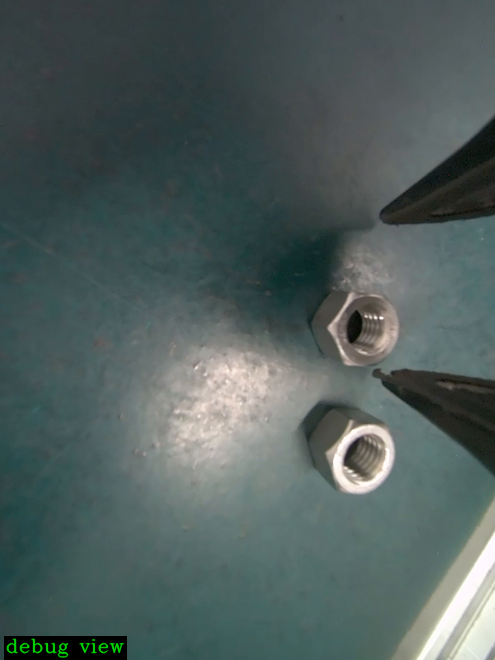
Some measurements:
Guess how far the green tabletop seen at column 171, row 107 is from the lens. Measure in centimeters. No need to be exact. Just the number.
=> 8
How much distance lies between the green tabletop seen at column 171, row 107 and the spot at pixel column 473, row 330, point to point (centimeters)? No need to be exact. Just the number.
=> 14
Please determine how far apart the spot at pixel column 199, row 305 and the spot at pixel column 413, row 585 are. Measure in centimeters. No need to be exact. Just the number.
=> 14
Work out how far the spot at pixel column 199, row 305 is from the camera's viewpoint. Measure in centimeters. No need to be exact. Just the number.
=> 9
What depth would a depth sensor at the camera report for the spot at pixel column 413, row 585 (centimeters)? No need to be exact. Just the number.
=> 13
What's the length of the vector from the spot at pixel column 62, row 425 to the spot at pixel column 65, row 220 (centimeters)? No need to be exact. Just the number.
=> 6
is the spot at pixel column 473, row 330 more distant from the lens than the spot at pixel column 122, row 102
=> yes
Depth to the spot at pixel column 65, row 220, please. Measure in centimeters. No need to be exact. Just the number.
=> 7
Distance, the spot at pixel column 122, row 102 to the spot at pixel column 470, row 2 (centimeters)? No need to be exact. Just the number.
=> 15
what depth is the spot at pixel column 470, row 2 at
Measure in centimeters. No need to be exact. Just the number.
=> 11
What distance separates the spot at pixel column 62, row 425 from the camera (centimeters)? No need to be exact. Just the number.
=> 8
